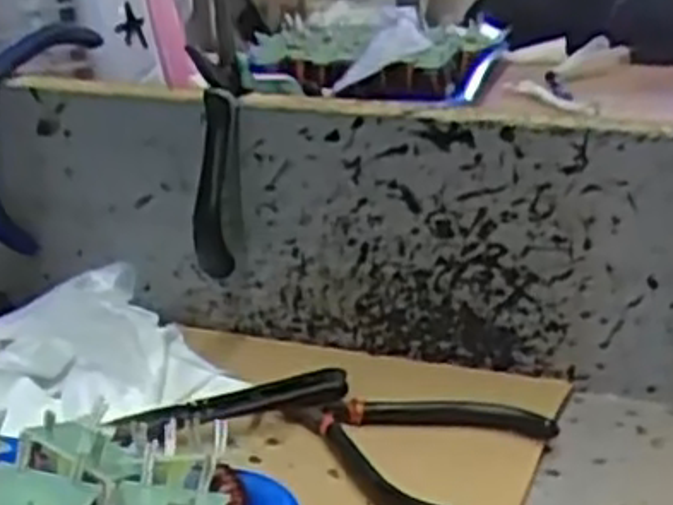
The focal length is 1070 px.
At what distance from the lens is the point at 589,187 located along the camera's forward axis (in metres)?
0.45

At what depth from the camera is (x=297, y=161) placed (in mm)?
495

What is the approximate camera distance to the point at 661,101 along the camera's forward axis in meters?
1.02

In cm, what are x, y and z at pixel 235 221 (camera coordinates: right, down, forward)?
(-4.8, -1.4, 51.2)

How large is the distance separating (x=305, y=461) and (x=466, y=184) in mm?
139

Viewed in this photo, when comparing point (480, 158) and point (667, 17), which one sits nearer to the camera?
point (480, 158)

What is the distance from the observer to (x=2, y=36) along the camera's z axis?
0.69m

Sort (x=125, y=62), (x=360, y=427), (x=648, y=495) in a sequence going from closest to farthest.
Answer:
(x=648, y=495) < (x=360, y=427) < (x=125, y=62)

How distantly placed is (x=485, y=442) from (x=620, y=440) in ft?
0.19

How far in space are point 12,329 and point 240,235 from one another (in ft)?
0.37

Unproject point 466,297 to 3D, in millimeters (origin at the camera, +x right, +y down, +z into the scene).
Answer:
(60, 20, 491)

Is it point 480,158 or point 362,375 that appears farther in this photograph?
point 362,375

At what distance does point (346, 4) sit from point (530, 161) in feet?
2.65

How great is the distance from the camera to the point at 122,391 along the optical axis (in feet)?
1.56

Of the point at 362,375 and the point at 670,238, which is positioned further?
the point at 362,375

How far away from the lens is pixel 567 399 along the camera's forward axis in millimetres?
487

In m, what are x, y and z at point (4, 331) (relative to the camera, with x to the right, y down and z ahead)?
(-0.154, 0.037, 0.502)

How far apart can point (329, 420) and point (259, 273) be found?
0.10m

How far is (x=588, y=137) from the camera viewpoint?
440 mm

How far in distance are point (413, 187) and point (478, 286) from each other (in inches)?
2.14

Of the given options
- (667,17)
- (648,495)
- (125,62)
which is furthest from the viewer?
(667,17)

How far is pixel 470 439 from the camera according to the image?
0.45 meters

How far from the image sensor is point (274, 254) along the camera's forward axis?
1.697ft
